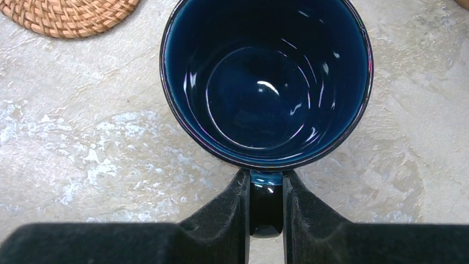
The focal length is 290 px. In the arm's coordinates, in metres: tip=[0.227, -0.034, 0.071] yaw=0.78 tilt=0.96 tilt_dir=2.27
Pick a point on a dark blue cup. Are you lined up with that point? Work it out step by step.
Dark blue cup: at (267, 58)
Going straight down, the gripper lands at: (257, 168)
Gap right in the image ≈ 0.002 m
Gap up in the image ≈ 0.068 m
Image right, in the arm's axes = (cos(yaw), sin(yaw)) = (cos(0.78), sin(0.78)) = (0.711, 0.703)
Image up, in the arm's axes = (-sin(yaw), cos(yaw)) = (-0.703, 0.711)
Move = gap right · image right + gap up · image up = 0.002 · (0.711, 0.703) + 0.068 · (-0.703, 0.711) = (-0.046, 0.050) m
Goal = tip + move = (0.227, -0.034) + (-0.046, 0.050) = (0.181, 0.016) m
Distance to move = √((-0.046)² + 0.050²) = 0.068 m
Lined up (within 0.02 m)? 0.068 ≥ 0.02, so no
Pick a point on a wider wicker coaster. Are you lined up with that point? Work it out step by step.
Wider wicker coaster: at (66, 6)
Going straight down, the gripper lands at: (257, 168)
Gap right in the image ≈ -0.129 m
Gap up in the image ≈ 0.107 m
Image right, in the arm's axes = (cos(yaw), sin(yaw)) = (cos(0.78), sin(0.78)) = (0.711, 0.703)
Image up, in the arm's axes = (-sin(yaw), cos(yaw)) = (-0.703, 0.711)
Move = gap right · image right + gap up · image up = -0.129 · (0.711, 0.703) + 0.107 · (-0.703, 0.711) = (-0.167, -0.015) m
Goal = tip + move = (0.227, -0.034) + (-0.167, -0.015) = (0.060, -0.049) m
Distance to move = √((-0.167)² + (-0.015)²) = 0.168 m
Lined up (within 0.02 m)? 0.168 ≥ 0.02, so no
